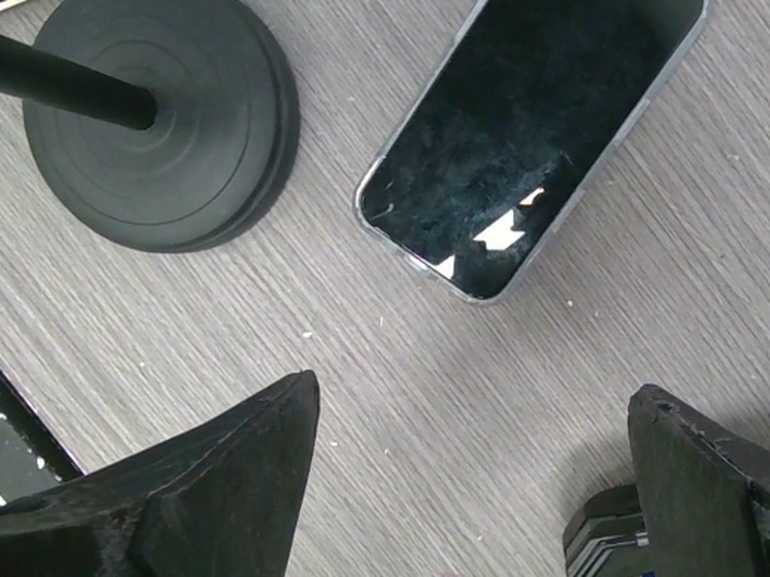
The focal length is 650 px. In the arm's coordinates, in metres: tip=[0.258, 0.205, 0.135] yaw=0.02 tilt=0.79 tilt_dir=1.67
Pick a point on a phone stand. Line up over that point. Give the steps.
Phone stand: at (151, 81)
Going straight down, the gripper lands at: (496, 332)
Error right in the image ≈ -0.135 m
Error up in the image ≈ 0.100 m
Image right, in the arm's axes = (cos(yaw), sin(yaw)) = (cos(0.02), sin(0.02)) = (1.000, 0.020)
Image up, in the arm's axes = (-sin(yaw), cos(yaw)) = (-0.020, 1.000)
Move = error right × image right + error up × image up = -0.135 × (1.000, 0.020) + 0.100 × (-0.020, 1.000) = (-0.137, 0.097) m
Target = tip + move = (0.258, 0.205) + (-0.137, 0.097) = (0.121, 0.302) m
Length of the move = √((-0.137)² + 0.097²) = 0.168 m
Lined up before moving (within 0.02 m)? 0.168 ≥ 0.02, so no
